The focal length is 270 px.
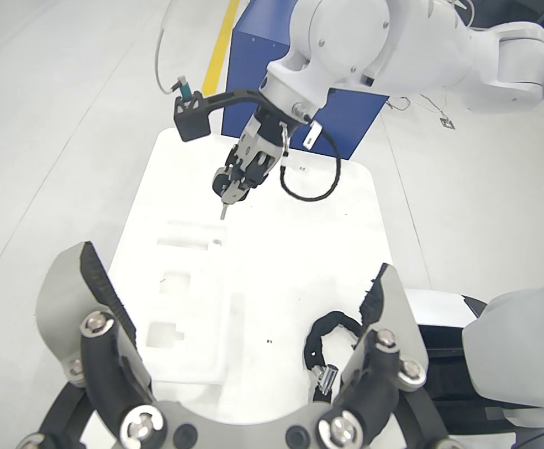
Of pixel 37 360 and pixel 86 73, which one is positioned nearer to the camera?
pixel 37 360

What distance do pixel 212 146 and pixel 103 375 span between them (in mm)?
700

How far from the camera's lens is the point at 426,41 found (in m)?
0.29

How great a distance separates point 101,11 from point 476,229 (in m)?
3.39

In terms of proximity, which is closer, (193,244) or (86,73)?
(193,244)

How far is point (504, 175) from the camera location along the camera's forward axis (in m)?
2.29

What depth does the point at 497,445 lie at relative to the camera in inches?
25.98

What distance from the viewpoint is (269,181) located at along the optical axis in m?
0.69

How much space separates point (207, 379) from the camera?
36.0cm

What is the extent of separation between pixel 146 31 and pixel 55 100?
3.545ft

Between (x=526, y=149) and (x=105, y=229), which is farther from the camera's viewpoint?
(x=526, y=149)

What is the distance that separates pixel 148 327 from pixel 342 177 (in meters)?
0.62

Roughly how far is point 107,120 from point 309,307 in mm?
1629

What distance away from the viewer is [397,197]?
178.9cm

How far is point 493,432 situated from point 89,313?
41.58 inches

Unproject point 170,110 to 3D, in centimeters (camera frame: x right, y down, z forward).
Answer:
(-63.8, -72.4, 167.6)

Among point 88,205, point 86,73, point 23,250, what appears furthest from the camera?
point 86,73

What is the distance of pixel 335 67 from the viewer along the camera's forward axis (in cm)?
28.4

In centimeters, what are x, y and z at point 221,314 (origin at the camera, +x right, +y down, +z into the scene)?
(-8.4, 15.0, 42.6)

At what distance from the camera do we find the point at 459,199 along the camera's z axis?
195.0cm

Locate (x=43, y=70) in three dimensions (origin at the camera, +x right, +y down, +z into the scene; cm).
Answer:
(-150.9, -104.1, 162.2)

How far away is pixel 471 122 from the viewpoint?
265.7 centimetres

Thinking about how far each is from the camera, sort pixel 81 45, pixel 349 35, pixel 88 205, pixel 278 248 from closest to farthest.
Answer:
1. pixel 349 35
2. pixel 278 248
3. pixel 88 205
4. pixel 81 45
